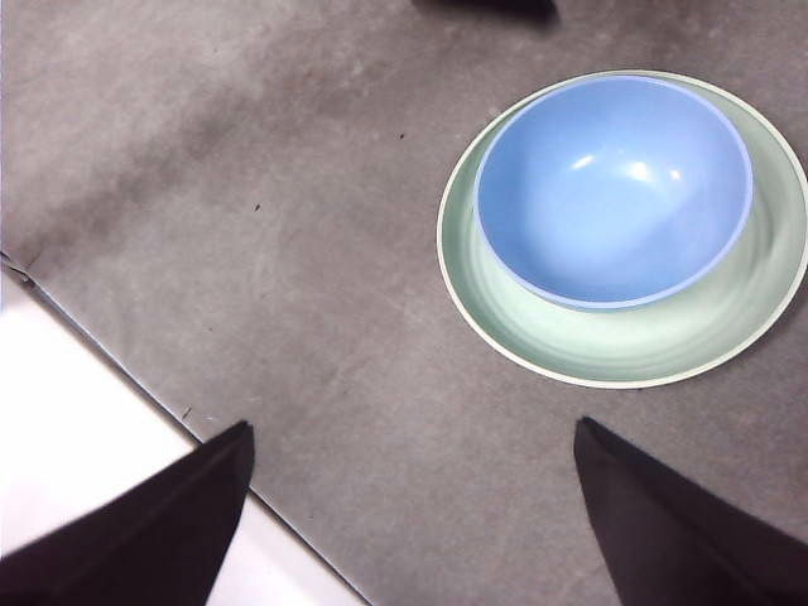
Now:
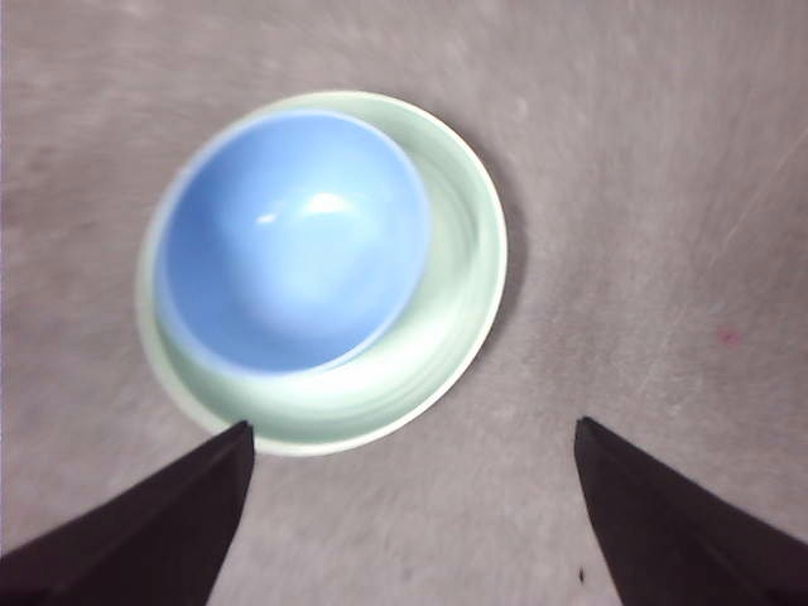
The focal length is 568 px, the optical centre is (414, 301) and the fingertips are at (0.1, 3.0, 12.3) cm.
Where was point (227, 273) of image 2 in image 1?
[519, 202]
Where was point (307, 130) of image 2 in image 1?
[647, 98]
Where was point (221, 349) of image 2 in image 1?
[501, 255]
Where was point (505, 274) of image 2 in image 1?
[797, 289]
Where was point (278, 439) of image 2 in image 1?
[515, 353]
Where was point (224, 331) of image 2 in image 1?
[506, 246]
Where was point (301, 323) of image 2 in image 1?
[568, 267]
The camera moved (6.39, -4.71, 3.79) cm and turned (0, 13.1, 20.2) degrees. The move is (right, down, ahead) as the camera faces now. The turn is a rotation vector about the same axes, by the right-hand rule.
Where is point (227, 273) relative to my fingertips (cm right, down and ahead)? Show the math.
Same point in image 1: (519, 202)
Lens distortion: small
With the camera's turn undone = (519, 202) rotated by (0, -13.1, -20.2) degrees = (350, 196)
Disparity in x = 350 - 227 = 123 px
Pixels from centre = 350 - 414 = -64 px
Depth = (focal length * move right - pixels from centre * move ahead) / disparity = (568 * 6.39 - (-64) * 3.79) / 123 = (3629.52 - (-242.56)) / 123 = 3872.08 / 123 = 31.5 cm
Right of the camera = (x - centre x) * depth / focal length = (227 - 414) * 31.5 / 568 = -10.4 cm
Down from the camera = (y - centre y) * depth / focal length = (273 - 301) * 31.5 / 568 = -1.6 cm
From the fingertips = (right, down, depth) - fingertips = (-10.4, -1.6, 31.5) - (0.1, 3.0, 12.3) = (-10.5, -4.6, 19.2) cm
Would closing now pinch that exact spot? no
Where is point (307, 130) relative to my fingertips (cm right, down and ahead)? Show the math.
Same point in image 1: (647, 98)
Lens distortion: small
With the camera's turn undone = (647, 98) rotated by (0, -13.1, -20.2) degrees = (430, 65)
Disparity in x = 430 - 307 = 123 px
Pixels from centre = 430 - 414 = 16 px
Depth = (focal length * move right - pixels from centre * move ahead) / disparity = (568 * 6.39 - 16 * 3.79) / 123 = (3629.52 - 60.64) / 123 = 3568.88 / 123 = 29.0 cm
Right of the camera = (x - centre x) * depth / focal length = (307 - 414) * 29.0 / 568 = -5.5 cm
Down from the camera = (y - centre y) * depth / focal length = (130 - 301) * 29.0 / 568 = -8.7 cm
From the fingertips = (right, down, depth) - fingertips = (-5.5, -8.7, 29.0) - (0.1, 3.0, 12.3) = (-5.6, -11.7, 16.7) cm
Would closing now pinch that exact spot? no
